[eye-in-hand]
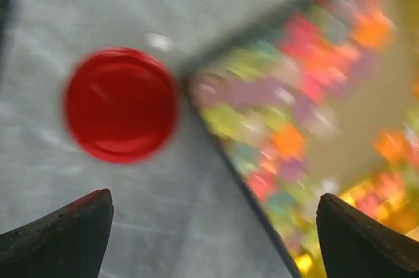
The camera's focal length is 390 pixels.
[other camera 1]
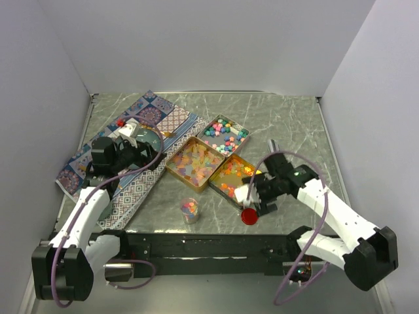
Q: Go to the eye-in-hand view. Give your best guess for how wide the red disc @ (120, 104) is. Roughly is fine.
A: 61 mm
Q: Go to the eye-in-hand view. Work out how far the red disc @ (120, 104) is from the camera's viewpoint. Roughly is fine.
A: 213 mm
